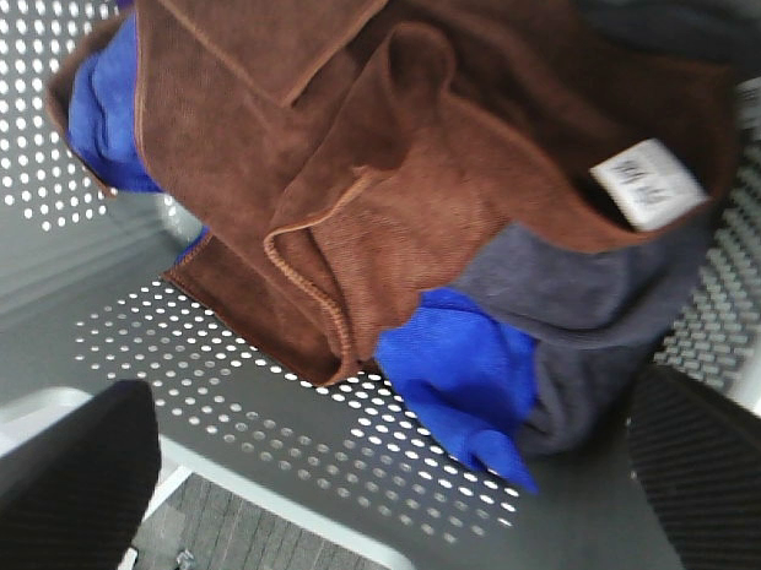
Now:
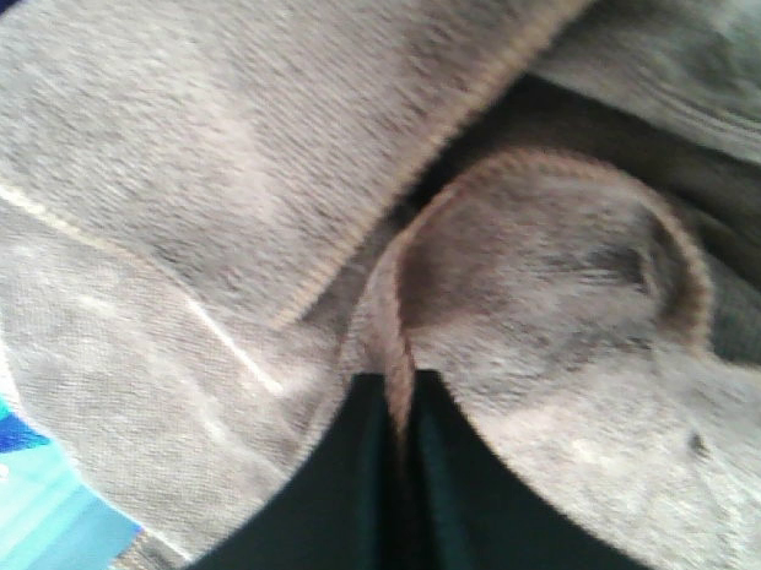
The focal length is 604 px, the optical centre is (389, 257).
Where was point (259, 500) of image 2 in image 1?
[262, 209]
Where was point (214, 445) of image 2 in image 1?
[243, 177]
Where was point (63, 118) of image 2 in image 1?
out of view
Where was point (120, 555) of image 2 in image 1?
[165, 275]
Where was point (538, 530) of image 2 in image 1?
on the gripper
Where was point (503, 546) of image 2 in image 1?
on the gripper
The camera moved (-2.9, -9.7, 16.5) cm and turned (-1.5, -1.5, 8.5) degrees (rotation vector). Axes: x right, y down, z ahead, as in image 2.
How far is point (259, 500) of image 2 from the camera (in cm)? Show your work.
Same point in image 1: (262, 209)
Lens distortion: small
Corrected for the turn = (262, 209) rotated by (1.5, 1.5, -8.5) degrees = (271, 211)
Shift in y = 211 − 500 = -289 px
Pixels from centre = 211 − 257 = -46 px
Depth = (focal length × move down − pixels from centre × move ahead) / shift = (604 × (-9.7) − (-46) × 16.5) / (-289) = (-5858.8 − (-759)) / (-289) = -5099.8 / (-289) = 17.6 cm
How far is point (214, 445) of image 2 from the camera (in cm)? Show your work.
Same point in image 1: (243, 177)
Lens distortion: small
Corrected for the turn = (243, 177) rotated by (1.5, 1.5, -8.5) degrees = (248, 183)
Shift in y = 183 − 445 = -262 px
Pixels from centre = 183 − 257 = -74 px
Depth = (focal length × move down − pixels from centre × move ahead) / shift = (604 × (-9.7) − (-74) × 16.5) / (-262) = (-5858.8 − (-1221)) / (-262) = -4637.8 / (-262) = 17.7 cm
